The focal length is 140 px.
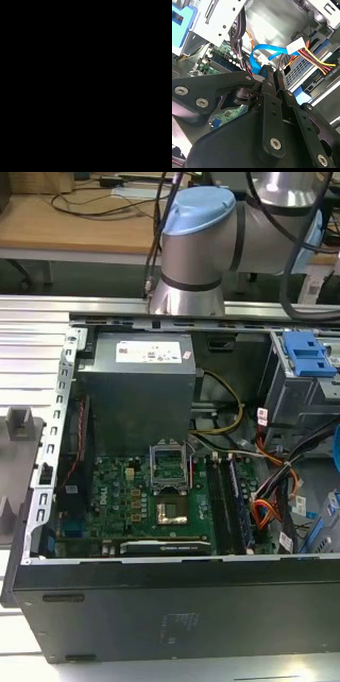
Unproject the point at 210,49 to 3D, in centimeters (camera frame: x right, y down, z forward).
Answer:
(-9.8, -7.6, 30.6)

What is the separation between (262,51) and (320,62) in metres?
0.174

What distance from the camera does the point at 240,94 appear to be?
109 mm

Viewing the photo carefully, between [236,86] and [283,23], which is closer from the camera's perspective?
[236,86]

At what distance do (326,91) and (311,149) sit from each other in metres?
0.146

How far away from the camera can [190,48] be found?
0.604 feet

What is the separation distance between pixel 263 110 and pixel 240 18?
0.435ft

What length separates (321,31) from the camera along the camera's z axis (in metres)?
0.221

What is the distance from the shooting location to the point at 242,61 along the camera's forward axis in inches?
9.96

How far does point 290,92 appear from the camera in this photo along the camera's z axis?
127 mm

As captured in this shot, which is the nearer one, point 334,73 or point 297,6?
point 334,73

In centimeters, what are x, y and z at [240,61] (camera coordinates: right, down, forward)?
(-2.9, -4.0, 25.3)

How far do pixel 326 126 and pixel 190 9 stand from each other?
0.154m

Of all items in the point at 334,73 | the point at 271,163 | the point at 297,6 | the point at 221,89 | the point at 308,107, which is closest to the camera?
the point at 271,163

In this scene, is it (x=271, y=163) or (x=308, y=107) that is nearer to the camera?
(x=271, y=163)

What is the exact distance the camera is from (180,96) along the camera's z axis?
68mm

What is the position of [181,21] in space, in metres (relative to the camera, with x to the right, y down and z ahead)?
(-0.075, -0.063, 0.141)

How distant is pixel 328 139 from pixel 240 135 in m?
0.065

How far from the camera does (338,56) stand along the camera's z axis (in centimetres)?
16.7

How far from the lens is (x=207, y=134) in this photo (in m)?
0.063

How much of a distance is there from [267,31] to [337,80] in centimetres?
18.0

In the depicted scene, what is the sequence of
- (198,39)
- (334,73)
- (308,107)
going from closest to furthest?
(308,107)
(334,73)
(198,39)

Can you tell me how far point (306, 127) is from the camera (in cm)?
8.1
